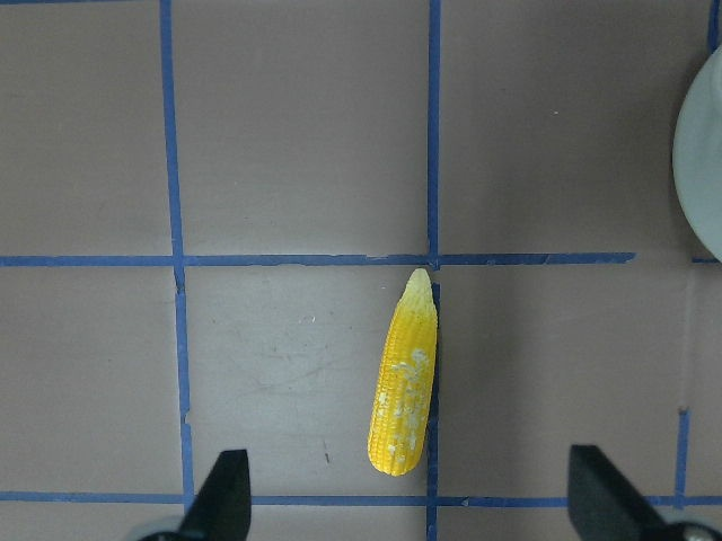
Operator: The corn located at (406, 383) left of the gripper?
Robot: no
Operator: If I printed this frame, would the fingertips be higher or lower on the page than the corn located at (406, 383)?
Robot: lower
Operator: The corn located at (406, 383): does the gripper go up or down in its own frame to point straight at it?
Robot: down
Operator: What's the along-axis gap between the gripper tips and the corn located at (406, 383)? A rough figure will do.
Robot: 11 in
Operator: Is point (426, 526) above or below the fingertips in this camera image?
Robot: below
